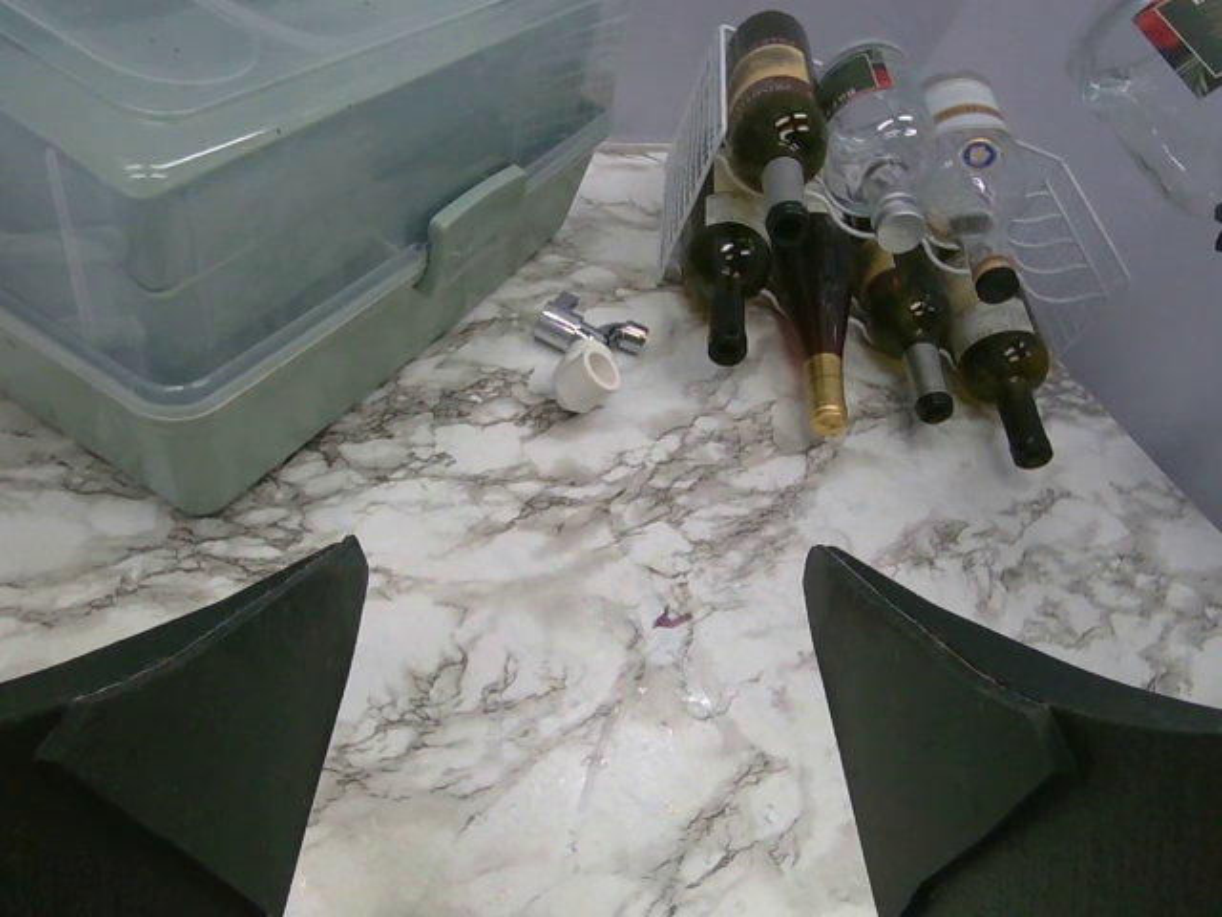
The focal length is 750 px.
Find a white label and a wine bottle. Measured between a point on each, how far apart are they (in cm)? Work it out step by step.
White label: at (982, 319), depth ≈ 66.6 cm
Wine bottle: at (902, 291), depth ≈ 65.3 cm
Offset across the image ≈ 8.1 cm
Depth offset = 66.6 − 65.3 = 1.3 cm
Distance = √(offset across the image² + depth offset²) = √(8.1² + 1.3²) = 8.2 cm
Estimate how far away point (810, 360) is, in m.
0.596
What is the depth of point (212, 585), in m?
0.383
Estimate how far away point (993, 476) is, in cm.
64.1
